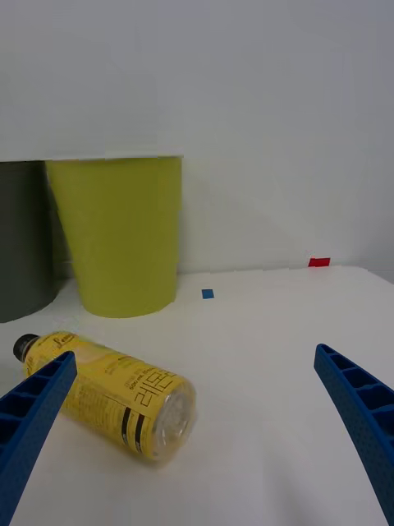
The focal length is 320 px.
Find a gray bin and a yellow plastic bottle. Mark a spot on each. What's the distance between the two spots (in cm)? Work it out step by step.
Gray bin: pixel (20, 238), depth ~ 45.2 cm
Yellow plastic bottle: pixel (114, 390), depth ~ 24.7 cm
Offset across the image ~ 22.8 cm
Depth offset = 45.2 - 24.7 = 20.5 cm
Straight-line distance = sqrt(offset across the image**2 + depth offset**2) = sqrt(22.8**2 + 20.5**2) = 30.7 cm
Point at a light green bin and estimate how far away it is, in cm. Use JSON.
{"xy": [121, 242], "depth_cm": 43.6}
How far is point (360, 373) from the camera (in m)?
0.12
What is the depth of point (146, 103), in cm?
53.1
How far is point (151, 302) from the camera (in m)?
0.49
